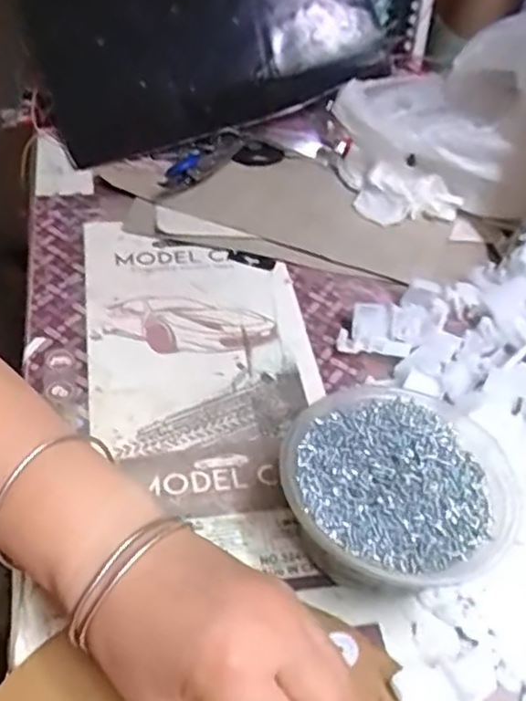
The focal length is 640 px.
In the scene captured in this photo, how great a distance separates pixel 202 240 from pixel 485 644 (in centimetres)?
33.1

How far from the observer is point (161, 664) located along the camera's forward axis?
0.703 feet

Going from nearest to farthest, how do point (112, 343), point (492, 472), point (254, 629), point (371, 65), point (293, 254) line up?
point (254, 629) < point (492, 472) < point (112, 343) < point (293, 254) < point (371, 65)

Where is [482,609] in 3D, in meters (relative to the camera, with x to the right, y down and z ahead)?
(0.108, 0.127, 0.306)

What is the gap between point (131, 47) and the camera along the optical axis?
1.911 ft

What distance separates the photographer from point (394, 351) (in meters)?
0.42

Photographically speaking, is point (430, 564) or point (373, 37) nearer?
point (430, 564)

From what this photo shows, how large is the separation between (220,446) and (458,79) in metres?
0.38

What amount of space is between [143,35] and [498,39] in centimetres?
29.5

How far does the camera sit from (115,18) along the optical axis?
23.12 inches

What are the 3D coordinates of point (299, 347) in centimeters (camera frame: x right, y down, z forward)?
(2.4, -0.1, 42.9)

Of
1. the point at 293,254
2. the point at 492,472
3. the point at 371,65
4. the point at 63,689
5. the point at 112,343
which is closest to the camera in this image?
the point at 63,689

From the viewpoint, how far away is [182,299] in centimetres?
44.7

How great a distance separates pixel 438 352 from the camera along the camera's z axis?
1.351ft

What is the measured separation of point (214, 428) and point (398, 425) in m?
0.11

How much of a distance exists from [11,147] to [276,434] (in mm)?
996

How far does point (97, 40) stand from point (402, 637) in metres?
0.53

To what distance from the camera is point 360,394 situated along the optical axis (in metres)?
0.34

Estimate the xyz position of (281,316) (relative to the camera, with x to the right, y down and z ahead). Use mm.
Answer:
(13, -22, 448)

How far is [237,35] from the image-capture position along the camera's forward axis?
0.58m

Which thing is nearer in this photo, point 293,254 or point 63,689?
point 63,689

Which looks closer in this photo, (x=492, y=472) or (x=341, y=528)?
(x=341, y=528)

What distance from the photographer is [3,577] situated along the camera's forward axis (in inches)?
33.49
